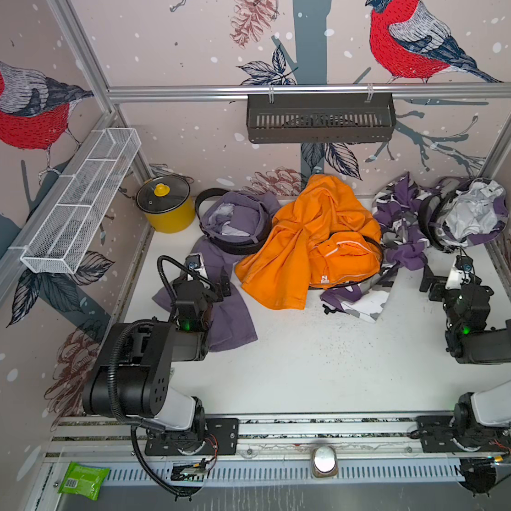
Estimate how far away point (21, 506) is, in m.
0.68
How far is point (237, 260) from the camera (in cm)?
103.8
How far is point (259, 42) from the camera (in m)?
0.88
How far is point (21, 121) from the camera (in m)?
0.70
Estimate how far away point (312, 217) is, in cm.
106.5
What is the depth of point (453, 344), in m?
0.71
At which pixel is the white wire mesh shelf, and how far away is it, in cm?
(77, 203), 79.1 cm
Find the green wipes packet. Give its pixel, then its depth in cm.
(80, 480), 68.8 cm
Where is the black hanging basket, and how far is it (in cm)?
(284, 118), 108.2 cm
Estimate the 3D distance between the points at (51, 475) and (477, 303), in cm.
97.5
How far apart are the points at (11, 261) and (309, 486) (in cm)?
73.7
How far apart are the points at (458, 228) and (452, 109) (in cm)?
37.4
